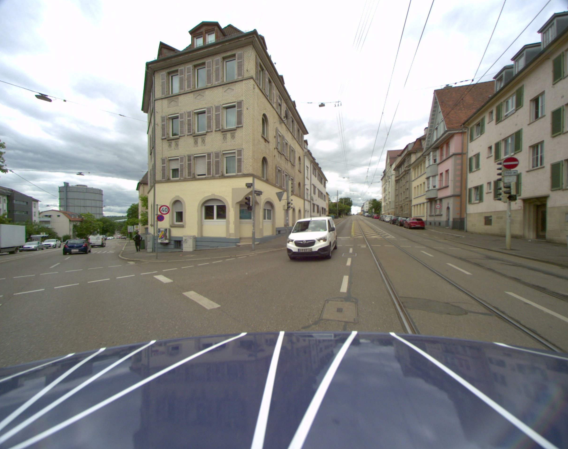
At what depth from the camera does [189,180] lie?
48.7ft

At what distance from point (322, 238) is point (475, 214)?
62.0 feet

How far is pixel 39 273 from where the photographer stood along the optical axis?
974 cm

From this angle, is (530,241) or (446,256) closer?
(446,256)

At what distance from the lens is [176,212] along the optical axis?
15580mm

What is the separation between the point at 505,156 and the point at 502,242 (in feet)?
21.6

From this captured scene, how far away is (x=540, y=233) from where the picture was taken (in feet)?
43.8

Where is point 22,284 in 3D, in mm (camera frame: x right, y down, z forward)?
(-9253, 2119, 7490)

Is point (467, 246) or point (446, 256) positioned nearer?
point (446, 256)

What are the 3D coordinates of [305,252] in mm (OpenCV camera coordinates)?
(911, 1193, 9228)

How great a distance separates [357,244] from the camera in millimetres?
15013

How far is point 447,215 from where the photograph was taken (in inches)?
1007

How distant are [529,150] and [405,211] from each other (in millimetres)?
37216

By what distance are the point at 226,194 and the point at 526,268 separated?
14314 mm

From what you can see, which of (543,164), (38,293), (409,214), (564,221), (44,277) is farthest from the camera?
(409,214)

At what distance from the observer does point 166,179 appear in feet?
51.0

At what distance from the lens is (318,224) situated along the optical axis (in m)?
10.7

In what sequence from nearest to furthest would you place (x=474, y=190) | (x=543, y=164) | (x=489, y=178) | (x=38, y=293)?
1. (x=38, y=293)
2. (x=543, y=164)
3. (x=489, y=178)
4. (x=474, y=190)

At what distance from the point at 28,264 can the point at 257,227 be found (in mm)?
14628

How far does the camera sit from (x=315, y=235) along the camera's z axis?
9.82 meters

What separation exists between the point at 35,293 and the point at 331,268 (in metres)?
9.27

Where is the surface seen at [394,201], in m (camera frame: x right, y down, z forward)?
(31.69, -6.53, 61.86)
